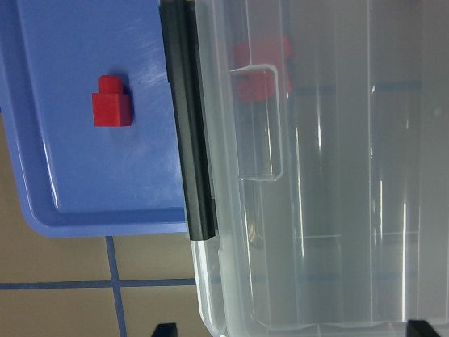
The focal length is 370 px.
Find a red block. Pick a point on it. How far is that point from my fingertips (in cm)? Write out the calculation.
Where the fingertips would meet: at (289, 329), depth ≈ 16.0 cm
Red block: at (111, 104), depth ≈ 42.0 cm
Ahead = object depth − fingertip depth = 42.0 − 16.0 = 26.0 cm
Right of the fingertips ≈ -17.9 cm
Down from the fingertips ≈ -15.9 cm
Total distance = √(ahead² + right² + down²) = √(26.0² + (-17.9)² + (-15.9)²) = 35.3 cm
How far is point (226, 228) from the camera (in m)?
0.30
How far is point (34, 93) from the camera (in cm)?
44.9
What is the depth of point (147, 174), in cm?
46.8
